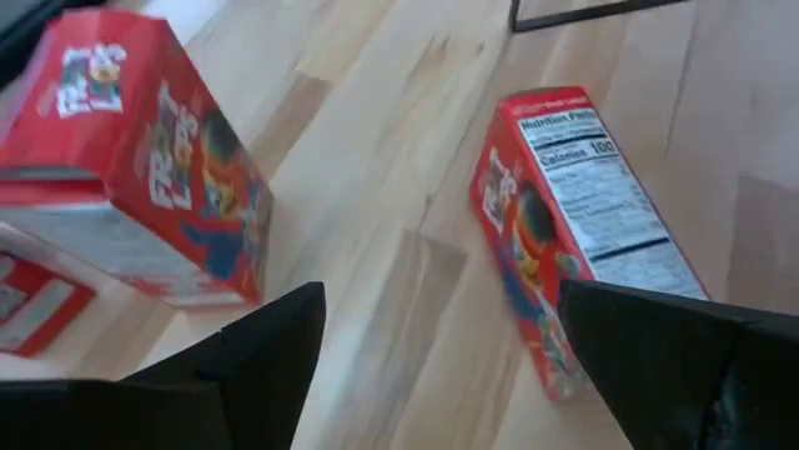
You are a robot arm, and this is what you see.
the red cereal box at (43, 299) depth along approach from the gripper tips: 7.3 cm
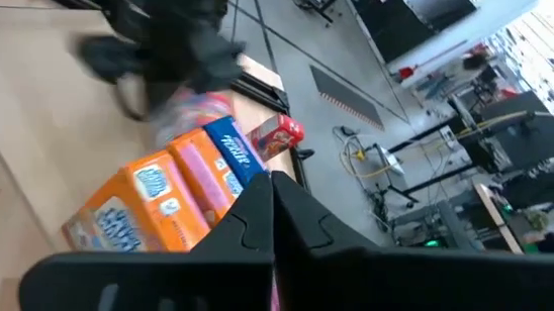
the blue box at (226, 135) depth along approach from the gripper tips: 18.2 cm
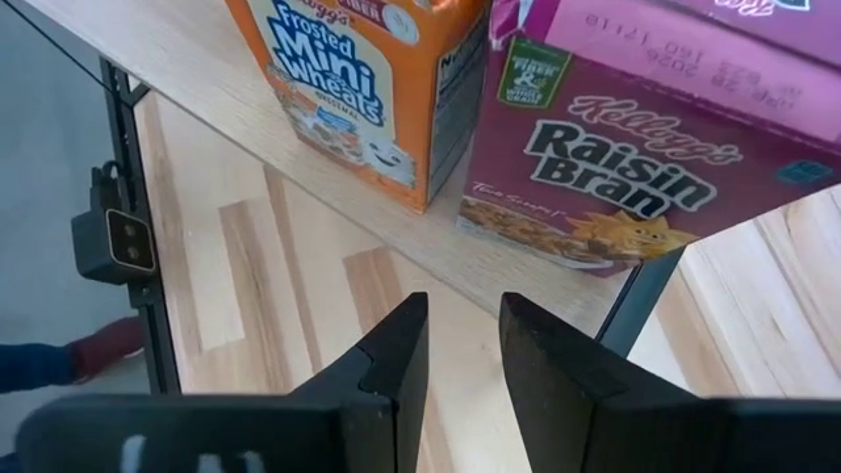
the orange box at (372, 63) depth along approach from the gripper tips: 2.2 cm
